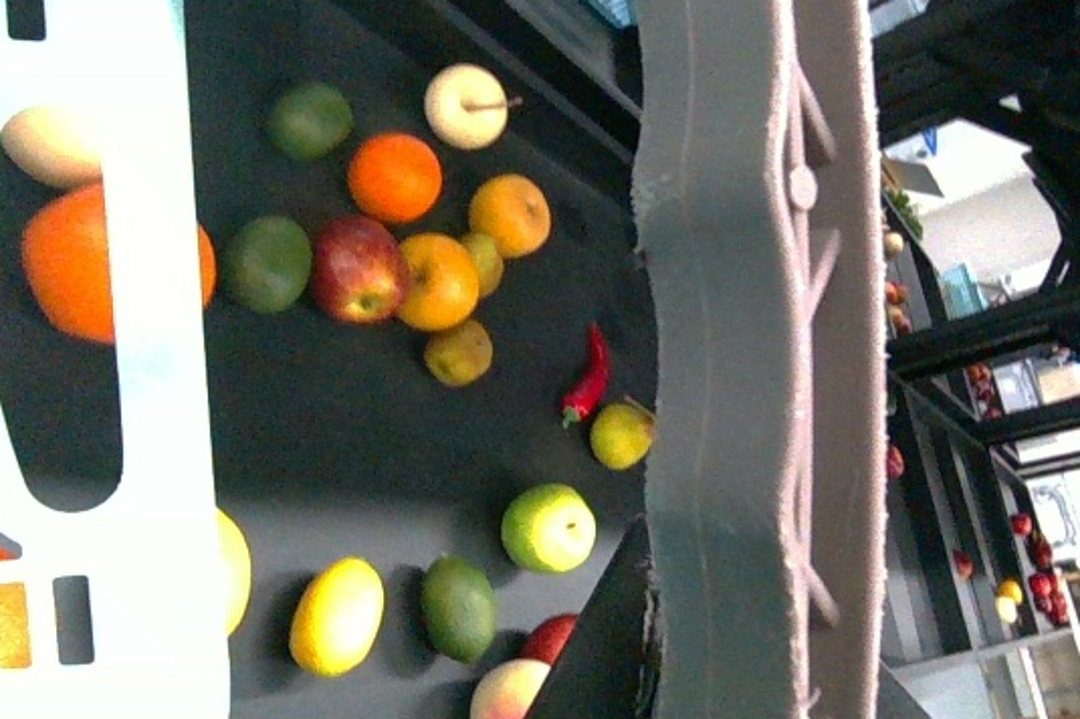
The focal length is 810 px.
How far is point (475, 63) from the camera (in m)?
0.84
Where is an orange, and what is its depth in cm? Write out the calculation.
Location: (394, 172)
Endpoints: (348, 178), (441, 178)
Span in pixels = 441 - 348 = 93 px
True span: about 7.7 cm
Depth = focal length * true span / span in pixels = 810 * 7.7 / 93 = 67.1 cm
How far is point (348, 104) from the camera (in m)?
0.72
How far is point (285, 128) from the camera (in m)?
0.62
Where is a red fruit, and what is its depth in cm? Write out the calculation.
Location: (360, 269)
Endpoints: (354, 322), (365, 216)
Span in pixels = sqrt((365 - 354)^2 + (322 - 216)^2) = 107 px
True span: about 8.3 cm
Depth = focal length * true span / span in pixels = 810 * 8.3 / 107 = 62.8 cm
